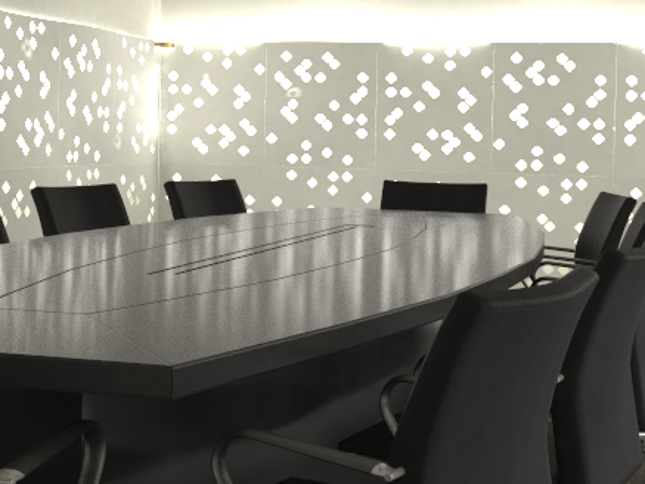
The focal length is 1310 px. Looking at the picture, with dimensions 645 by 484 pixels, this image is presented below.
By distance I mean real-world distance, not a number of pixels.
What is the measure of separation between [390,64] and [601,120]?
1094 mm

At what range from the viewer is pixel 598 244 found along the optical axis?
4384 millimetres

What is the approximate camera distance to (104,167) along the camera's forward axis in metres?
6.37

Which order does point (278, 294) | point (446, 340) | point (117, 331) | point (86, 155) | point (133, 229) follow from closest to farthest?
point (446, 340), point (117, 331), point (278, 294), point (133, 229), point (86, 155)

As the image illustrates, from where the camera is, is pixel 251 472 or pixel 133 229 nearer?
pixel 251 472

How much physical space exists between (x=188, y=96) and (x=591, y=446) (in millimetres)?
5008

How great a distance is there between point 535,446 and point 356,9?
5.24m

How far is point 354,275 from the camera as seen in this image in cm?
258

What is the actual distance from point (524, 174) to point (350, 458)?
201 inches

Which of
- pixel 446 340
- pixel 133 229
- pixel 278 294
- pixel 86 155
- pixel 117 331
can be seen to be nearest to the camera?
pixel 446 340

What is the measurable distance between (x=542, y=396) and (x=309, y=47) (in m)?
5.12

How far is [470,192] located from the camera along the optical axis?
16.7ft

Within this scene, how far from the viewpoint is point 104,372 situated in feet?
5.11

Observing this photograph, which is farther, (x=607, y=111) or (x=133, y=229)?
(x=607, y=111)

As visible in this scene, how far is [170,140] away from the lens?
698 centimetres

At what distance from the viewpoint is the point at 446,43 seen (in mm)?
6583

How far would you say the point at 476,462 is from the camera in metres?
1.61

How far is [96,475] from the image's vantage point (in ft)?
5.49

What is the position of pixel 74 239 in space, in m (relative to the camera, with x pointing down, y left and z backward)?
(-0.01, 0.61, -3.23)

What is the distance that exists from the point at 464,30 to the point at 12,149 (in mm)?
2472

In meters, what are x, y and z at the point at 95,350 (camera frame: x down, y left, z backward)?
(0.13, 0.28, -1.63)

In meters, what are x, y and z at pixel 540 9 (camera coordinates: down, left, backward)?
(-1.17, -1.10, -6.57)

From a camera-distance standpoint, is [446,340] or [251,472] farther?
[251,472]
